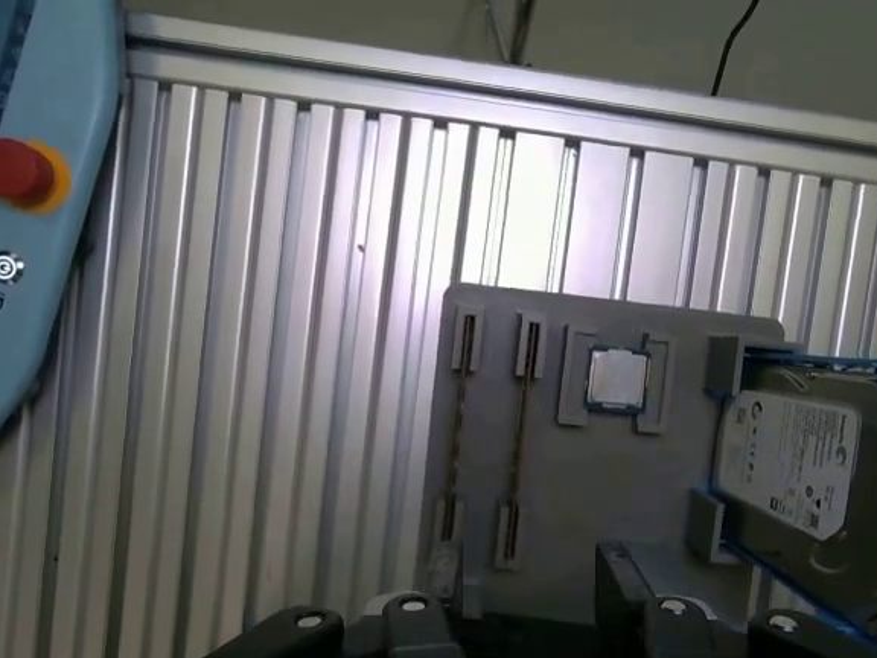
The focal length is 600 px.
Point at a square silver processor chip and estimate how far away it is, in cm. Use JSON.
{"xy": [618, 372], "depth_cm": 34.4}
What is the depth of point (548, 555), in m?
0.361
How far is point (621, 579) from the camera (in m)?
0.129
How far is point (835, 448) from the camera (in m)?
0.253
